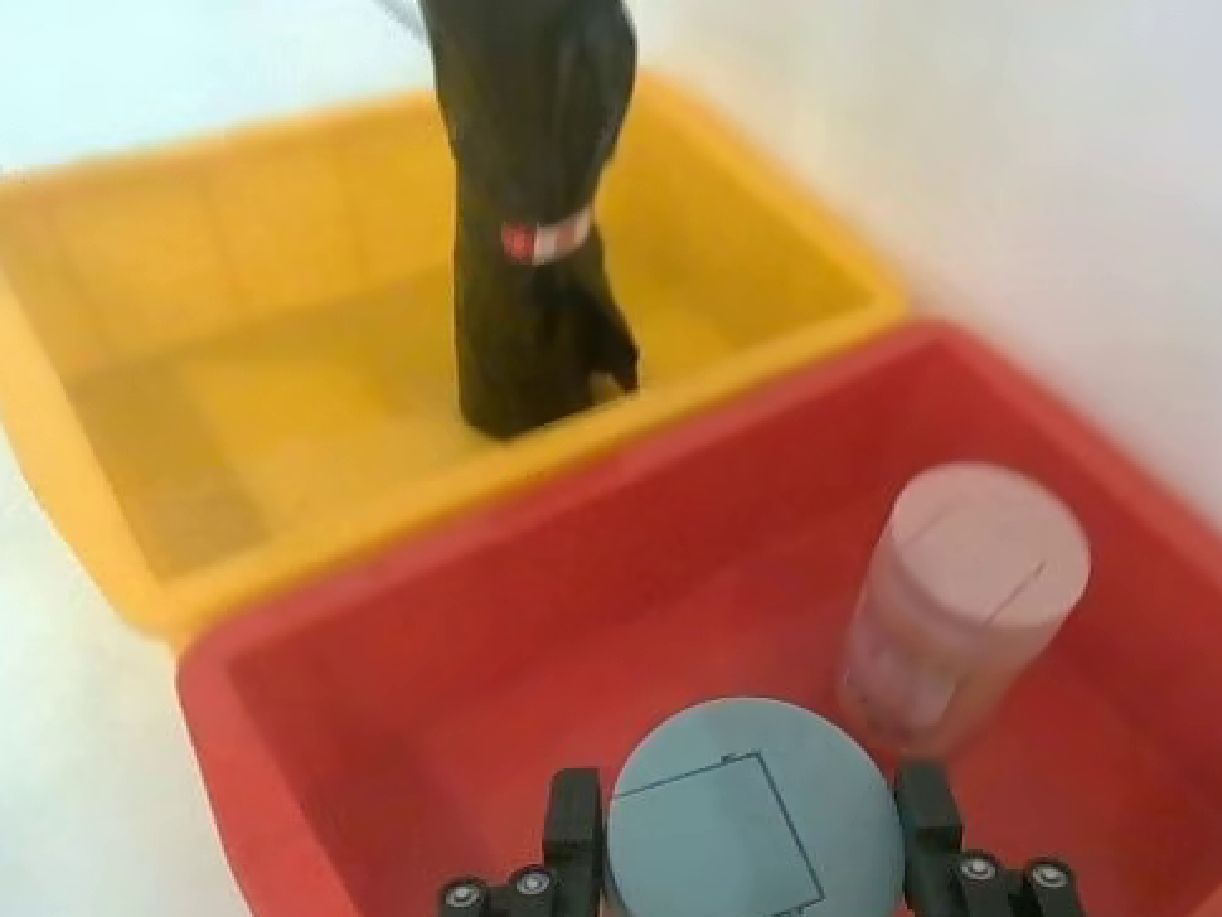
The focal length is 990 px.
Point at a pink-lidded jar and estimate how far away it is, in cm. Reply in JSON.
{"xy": [961, 600], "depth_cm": 22.7}
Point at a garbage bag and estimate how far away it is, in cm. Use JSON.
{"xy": [527, 210], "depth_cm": 26.2}
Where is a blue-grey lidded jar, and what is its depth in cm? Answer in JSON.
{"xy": [752, 850], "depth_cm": 16.2}
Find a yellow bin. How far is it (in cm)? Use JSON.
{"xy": [177, 411], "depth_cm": 33.4}
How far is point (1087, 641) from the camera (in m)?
0.30
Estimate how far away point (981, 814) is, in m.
0.28
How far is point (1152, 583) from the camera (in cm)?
27.6
